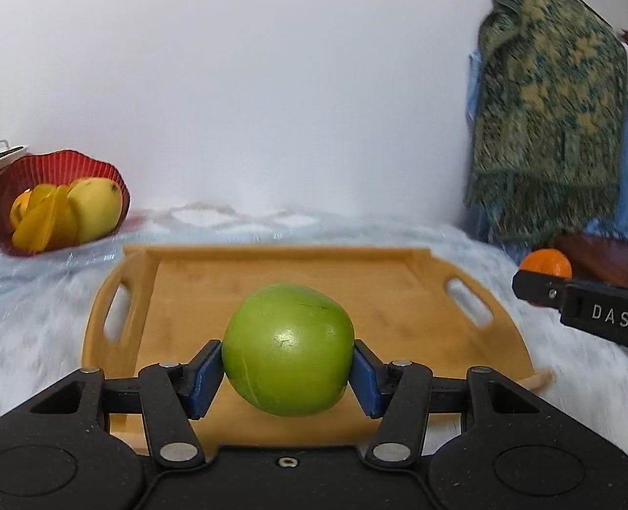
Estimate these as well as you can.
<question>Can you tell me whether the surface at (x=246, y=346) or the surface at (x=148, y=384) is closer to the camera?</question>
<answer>The surface at (x=148, y=384).</answer>
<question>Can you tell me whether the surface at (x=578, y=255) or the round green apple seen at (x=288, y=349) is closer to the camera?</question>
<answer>The round green apple seen at (x=288, y=349).</answer>
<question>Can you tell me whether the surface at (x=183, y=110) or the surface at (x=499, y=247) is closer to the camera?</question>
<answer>The surface at (x=183, y=110).</answer>
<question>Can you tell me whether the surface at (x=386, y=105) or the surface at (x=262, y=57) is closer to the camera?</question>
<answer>The surface at (x=262, y=57).</answer>
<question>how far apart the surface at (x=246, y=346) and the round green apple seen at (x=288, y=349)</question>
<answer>Approx. 1.7 cm.</answer>
